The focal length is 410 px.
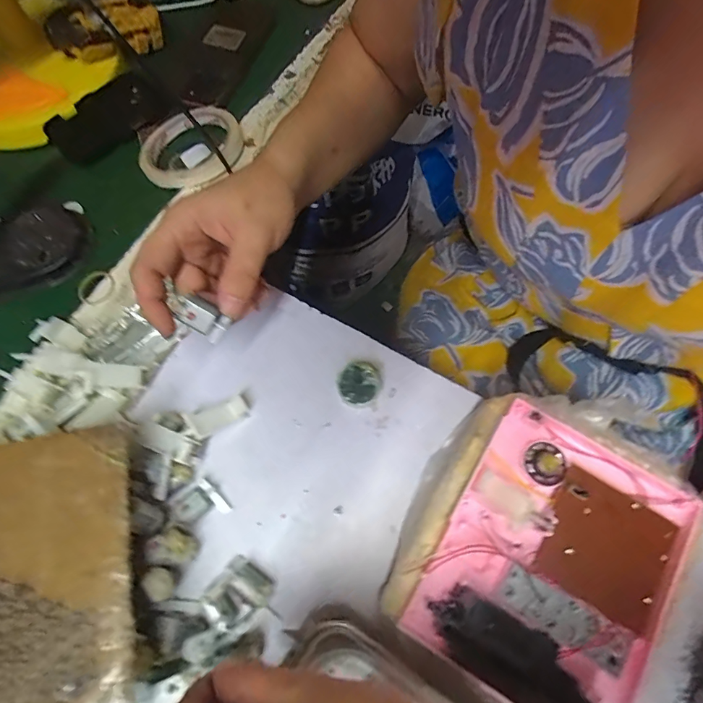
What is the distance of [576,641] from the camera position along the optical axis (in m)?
0.24

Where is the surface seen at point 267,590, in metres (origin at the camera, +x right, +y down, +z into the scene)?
(-0.056, 0.159, 0.274)

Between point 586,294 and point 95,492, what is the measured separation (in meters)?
0.32

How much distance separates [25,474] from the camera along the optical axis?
0.822 feet

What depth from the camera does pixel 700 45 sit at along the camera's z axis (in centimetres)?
16.9

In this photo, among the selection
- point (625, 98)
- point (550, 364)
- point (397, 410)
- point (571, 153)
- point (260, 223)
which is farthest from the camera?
point (550, 364)

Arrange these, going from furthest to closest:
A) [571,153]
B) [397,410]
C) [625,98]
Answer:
1. [397,410]
2. [571,153]
3. [625,98]

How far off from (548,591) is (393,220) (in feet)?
2.19

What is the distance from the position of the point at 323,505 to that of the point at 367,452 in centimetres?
5.0

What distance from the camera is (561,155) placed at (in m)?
0.21

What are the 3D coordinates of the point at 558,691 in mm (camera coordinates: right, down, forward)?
(111, 182, 221)

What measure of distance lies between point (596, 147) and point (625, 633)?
0.28 m

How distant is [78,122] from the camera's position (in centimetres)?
41.1

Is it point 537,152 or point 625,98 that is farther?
point 537,152

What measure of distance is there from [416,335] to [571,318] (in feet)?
0.48

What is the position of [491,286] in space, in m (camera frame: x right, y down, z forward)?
(0.138, -0.064, 0.405)

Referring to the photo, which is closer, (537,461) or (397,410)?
(537,461)

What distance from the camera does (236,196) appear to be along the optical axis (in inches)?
10.16

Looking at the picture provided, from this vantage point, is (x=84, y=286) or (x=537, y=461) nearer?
(x=537, y=461)

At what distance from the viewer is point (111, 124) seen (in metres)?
0.42

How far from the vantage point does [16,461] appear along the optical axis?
0.25m

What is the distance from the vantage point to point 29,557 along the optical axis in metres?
0.23

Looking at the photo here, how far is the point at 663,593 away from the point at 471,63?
1.074 feet
